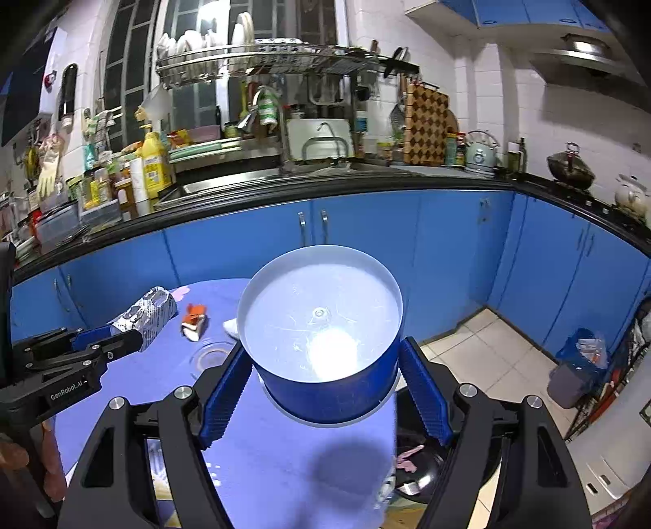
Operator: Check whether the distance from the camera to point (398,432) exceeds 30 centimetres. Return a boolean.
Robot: True
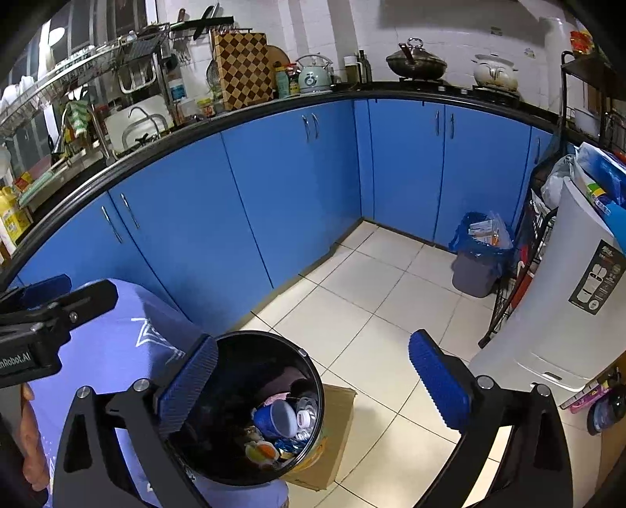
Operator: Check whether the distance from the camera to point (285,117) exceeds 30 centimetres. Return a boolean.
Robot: True
